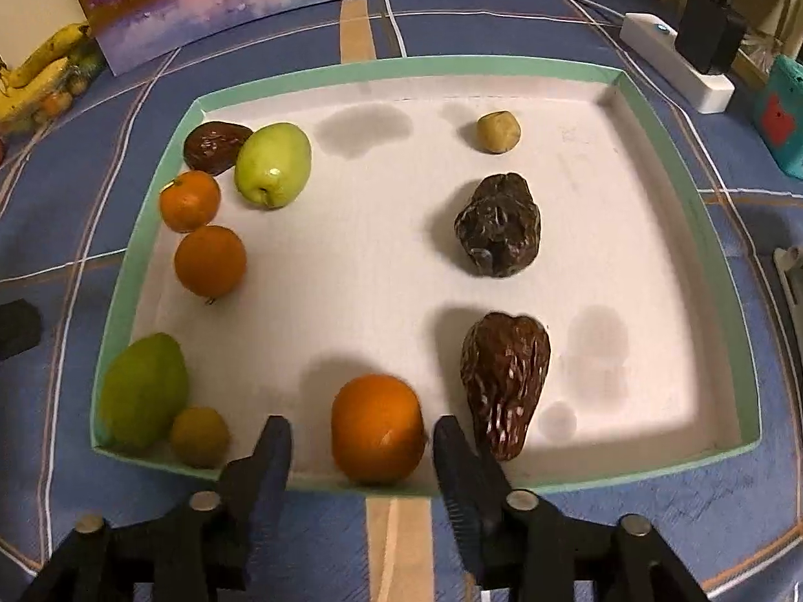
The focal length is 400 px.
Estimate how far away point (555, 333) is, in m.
0.156
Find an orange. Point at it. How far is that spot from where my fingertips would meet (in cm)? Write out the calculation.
Where the fingertips would meet: pixel (362, 434), depth: about 12.9 cm
Orange: pixel (376, 429), depth: about 10.8 cm
Forward = object depth - fingertip depth = 10.8 - 12.9 = -2.1 cm
Right of the fingertips: about 0.4 cm
Down from the fingertips: about -0.7 cm
Total distance = sqrt(forward^2 + right^2 + down^2) = sqrt((-2.1)^2 + 0.4^2 + (-0.7)^2) = 2.2 cm
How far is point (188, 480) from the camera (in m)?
0.162
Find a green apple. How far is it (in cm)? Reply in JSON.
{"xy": [273, 165], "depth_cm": 18.0}
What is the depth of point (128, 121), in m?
0.286
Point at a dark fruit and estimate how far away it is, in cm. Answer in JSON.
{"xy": [215, 143], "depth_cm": 20.5}
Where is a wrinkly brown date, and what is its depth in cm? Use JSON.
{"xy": [503, 381], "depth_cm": 12.8}
